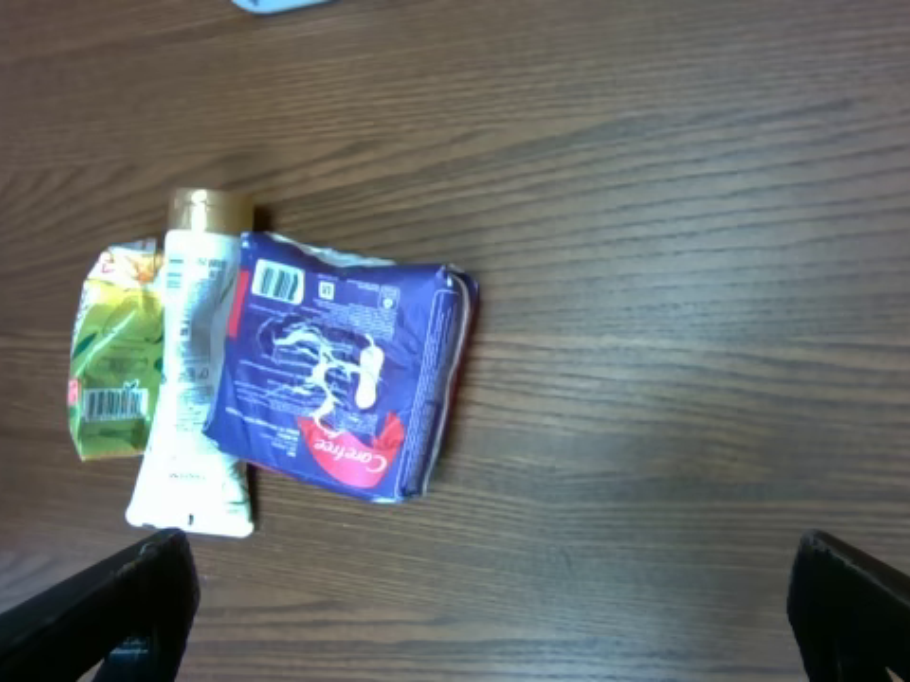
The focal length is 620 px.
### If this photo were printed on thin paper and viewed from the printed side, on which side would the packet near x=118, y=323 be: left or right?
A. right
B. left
B

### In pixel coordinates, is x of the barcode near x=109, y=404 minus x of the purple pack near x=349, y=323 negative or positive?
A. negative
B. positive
A

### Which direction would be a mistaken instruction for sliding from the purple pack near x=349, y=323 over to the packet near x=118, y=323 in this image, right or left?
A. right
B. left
A

